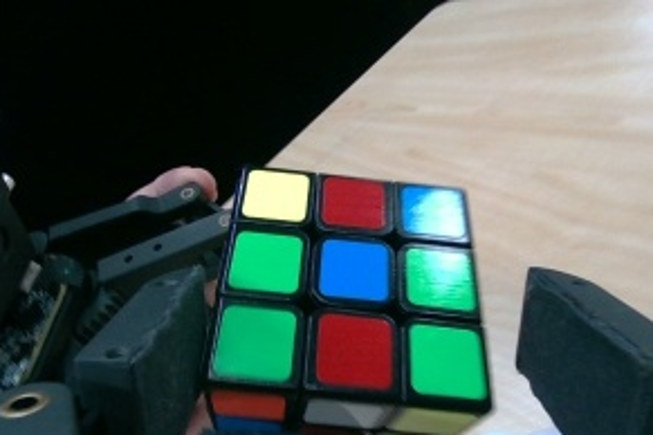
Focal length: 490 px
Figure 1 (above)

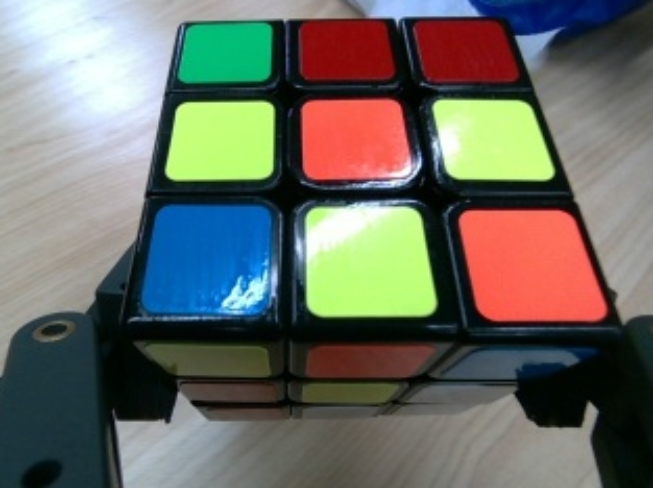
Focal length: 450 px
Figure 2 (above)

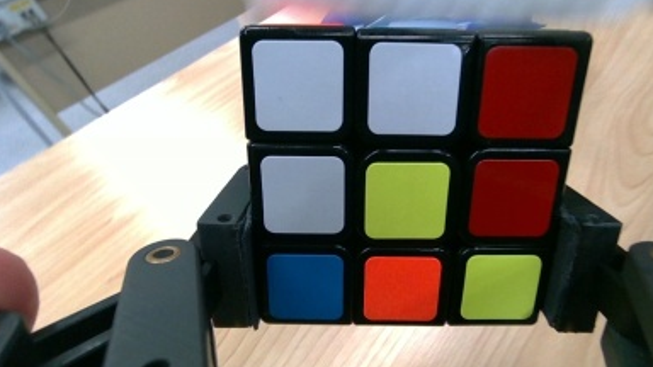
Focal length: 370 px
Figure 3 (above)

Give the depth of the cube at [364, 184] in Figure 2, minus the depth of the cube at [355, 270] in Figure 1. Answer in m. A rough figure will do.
-0.04m
